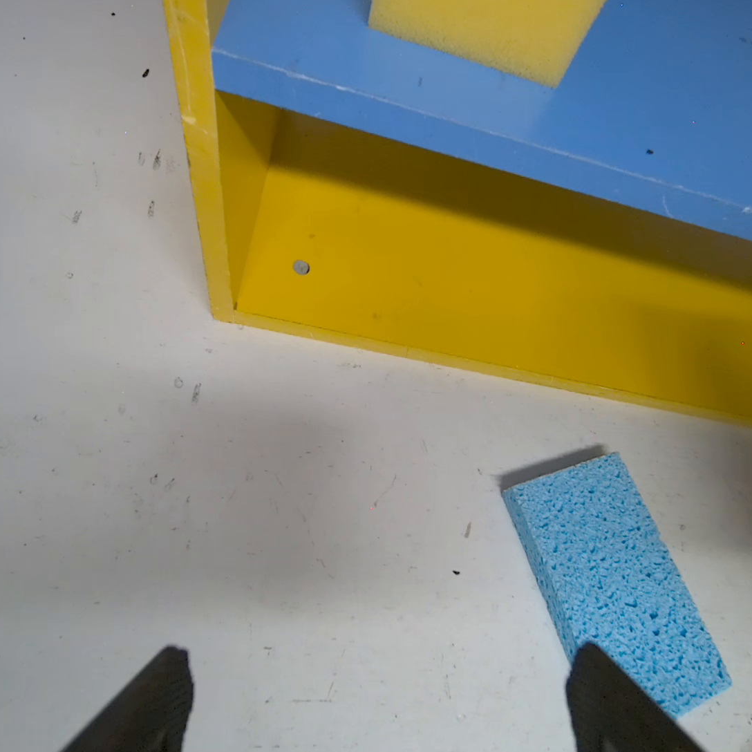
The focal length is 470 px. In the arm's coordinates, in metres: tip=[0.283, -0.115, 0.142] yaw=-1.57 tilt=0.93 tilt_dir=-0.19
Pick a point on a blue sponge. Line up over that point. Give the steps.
Blue sponge: pixel (603, 565)
Going straight down, the gripper lands at: (306, 648)
Gap right in the picture: about 0.149 m
Gap up in the picture: about 0.035 m
Picture right, in the arm's axes = (cos(yaw), sin(yaw)) = (cos(-1.57), sin(-1.57)) = (0.001, -1.000)
Picture up, in the arm's axes = (-sin(yaw), cos(yaw)) = (1.000, 0.001)
Move = gap right * picture right + gap up * picture up = 0.149 * (0.001, -1.000) + 0.035 * (1.000, 0.001) = (0.035, -0.149) m
New position = tip + move = (0.283, -0.115) + (0.035, -0.149) = (0.318, -0.264) m
Length of the move = sqrt(0.035^2 + (-0.149)^2) = 0.153 m
Lined up before the move (within 0.02 m)? 0.153 >= 0.02, so no
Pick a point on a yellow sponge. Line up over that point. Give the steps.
Yellow sponge: pixel (520, 32)
Going straight down, the gripper lands at: (306, 648)
Gap right in the picture: about 0.042 m
Gap up in the picture: about 0.173 m
Picture right, in the arm's axes = (cos(yaw), sin(yaw)) = (cos(-1.57), sin(-1.57)) = (0.001, -1.000)
Picture up, in the arm's axes = (-sin(yaw), cos(yaw)) = (1.000, 0.001)
Move = gap right * picture right + gap up * picture up = 0.042 * (0.001, -1.000) + 0.173 * (1.000, 0.001) = (0.173, -0.042) m
New position = tip + move = (0.283, -0.115) + (0.173, -0.042) = (0.456, -0.157) m
Length of the move = sqrt(0.173^2 + (-0.042)^2) = 0.178 m
Lined up before the move (within 0.02 m)? 0.178 >= 0.02, so no
